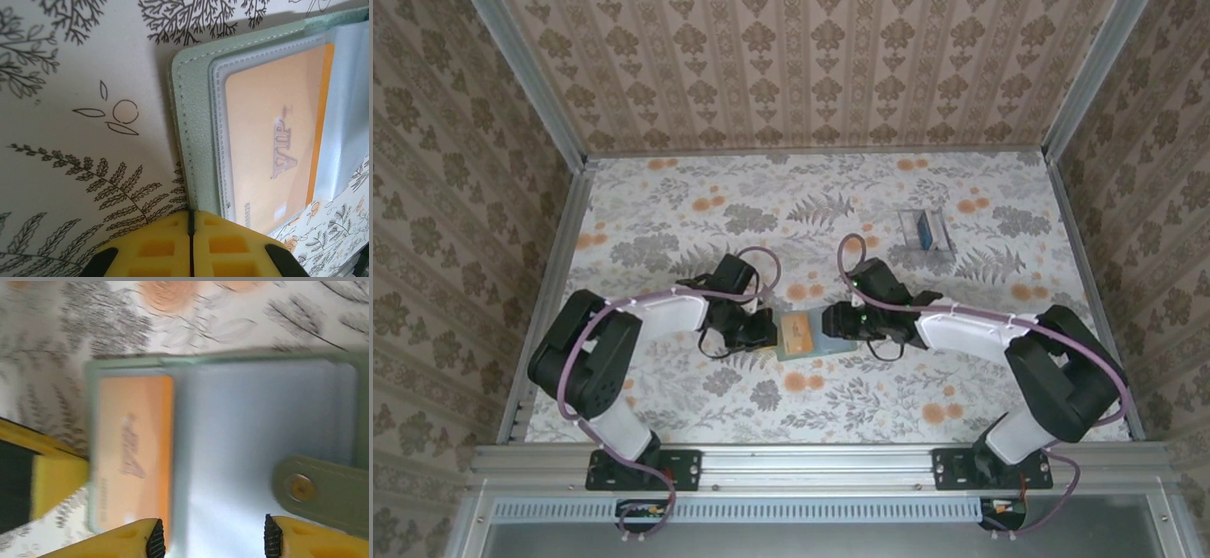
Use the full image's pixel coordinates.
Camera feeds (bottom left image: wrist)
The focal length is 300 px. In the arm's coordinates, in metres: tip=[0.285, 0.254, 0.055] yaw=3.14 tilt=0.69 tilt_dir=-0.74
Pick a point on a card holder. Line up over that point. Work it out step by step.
Card holder: at (254, 440)
Spot straight below the gripper: (263, 499)
Gap right in the image ≈ -0.003 m
Gap up in the image ≈ 0.025 m
Image right, in the arm's axes = (cos(yaw), sin(yaw)) = (cos(3.14), sin(3.14)) = (-1.000, 0.002)
Image up, in the arm's axes = (-sin(yaw), cos(yaw)) = (-0.002, -1.000)
Move = gap right × image right + gap up × image up = -0.003 × (-1.000, 0.002) + 0.025 × (-0.002, -1.000) = (0.003, -0.025) m
Target = tip + move = (0.285, 0.254) + (0.003, -0.025) = (0.288, 0.229) m
Distance to move = √(0.003² + (-0.025)²) = 0.025 m
Lined up before moving (within 0.02 m)? 0.025 ≥ 0.02, so no
